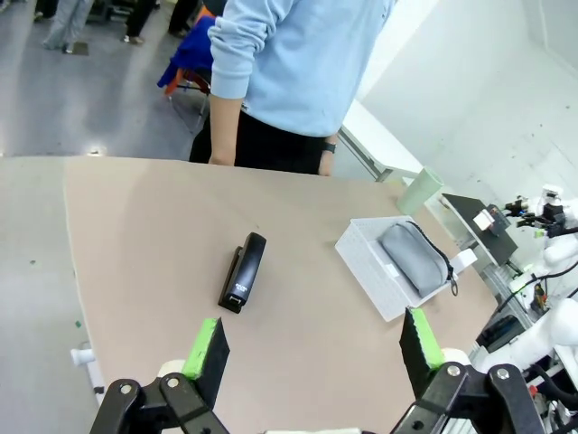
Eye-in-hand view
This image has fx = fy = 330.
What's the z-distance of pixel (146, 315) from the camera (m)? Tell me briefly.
Approximately 0.36m.
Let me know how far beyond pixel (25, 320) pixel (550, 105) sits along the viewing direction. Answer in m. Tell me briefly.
Pixel (550, 105) is 1.41m farther back.
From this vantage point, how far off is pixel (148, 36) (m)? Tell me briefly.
I'd say 3.18m.
